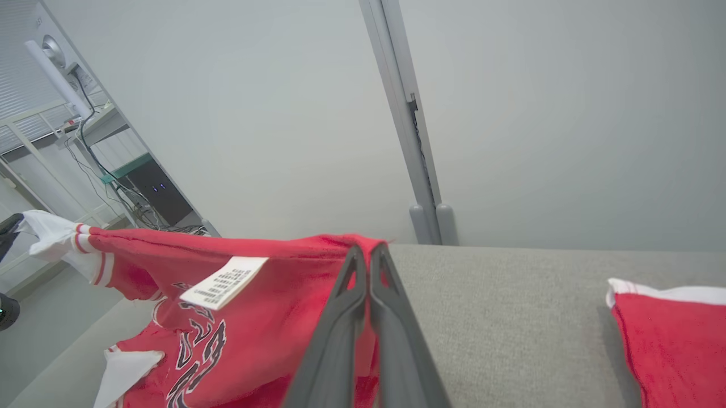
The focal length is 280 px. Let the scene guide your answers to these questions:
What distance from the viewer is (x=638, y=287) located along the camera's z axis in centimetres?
20.3

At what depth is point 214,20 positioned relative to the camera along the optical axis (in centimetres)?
62.3

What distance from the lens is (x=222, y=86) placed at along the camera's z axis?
0.73 meters

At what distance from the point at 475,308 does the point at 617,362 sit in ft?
0.37

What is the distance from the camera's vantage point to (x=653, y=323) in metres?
0.18

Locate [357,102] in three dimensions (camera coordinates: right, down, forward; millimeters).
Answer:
(-11, -268, 612)

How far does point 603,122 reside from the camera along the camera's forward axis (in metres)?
0.44

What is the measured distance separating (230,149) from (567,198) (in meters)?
0.89

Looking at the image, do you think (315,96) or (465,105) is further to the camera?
(315,96)

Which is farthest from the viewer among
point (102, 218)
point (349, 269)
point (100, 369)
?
point (102, 218)

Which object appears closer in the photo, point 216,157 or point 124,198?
point 216,157

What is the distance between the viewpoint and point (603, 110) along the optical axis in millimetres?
431

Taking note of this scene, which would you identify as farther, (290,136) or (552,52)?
(290,136)

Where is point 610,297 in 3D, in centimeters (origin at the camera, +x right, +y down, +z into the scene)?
(19.4, 5.7, 21.1)

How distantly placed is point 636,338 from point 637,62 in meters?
0.43

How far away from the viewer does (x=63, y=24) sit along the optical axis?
79.7 centimetres

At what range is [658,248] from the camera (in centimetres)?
51.0

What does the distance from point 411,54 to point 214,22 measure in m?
0.47

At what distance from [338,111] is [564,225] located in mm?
546

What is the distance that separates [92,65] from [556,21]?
1.27m

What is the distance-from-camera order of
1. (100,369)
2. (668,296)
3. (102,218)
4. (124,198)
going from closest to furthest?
(668,296), (100,369), (124,198), (102,218)

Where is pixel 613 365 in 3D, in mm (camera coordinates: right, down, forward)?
(185, 103, 196)

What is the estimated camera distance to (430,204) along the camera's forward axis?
2.303ft
